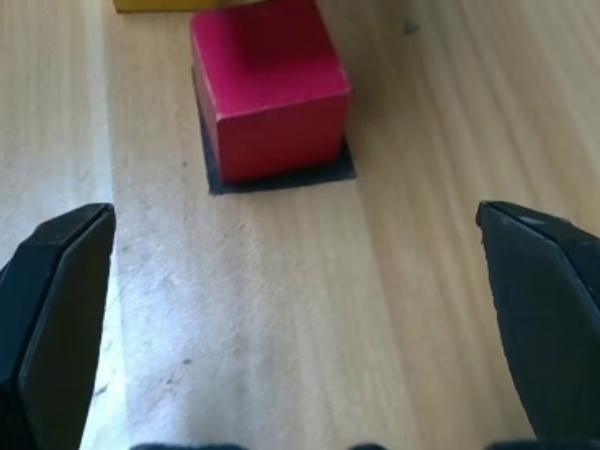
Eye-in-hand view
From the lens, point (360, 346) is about 7.5 inches away.
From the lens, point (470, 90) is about 9.2 inches away.
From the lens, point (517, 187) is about 8.6 inches away.
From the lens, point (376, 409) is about 7.2 inches away.
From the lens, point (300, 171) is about 8.4 inches away.
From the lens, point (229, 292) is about 7.6 inches away.
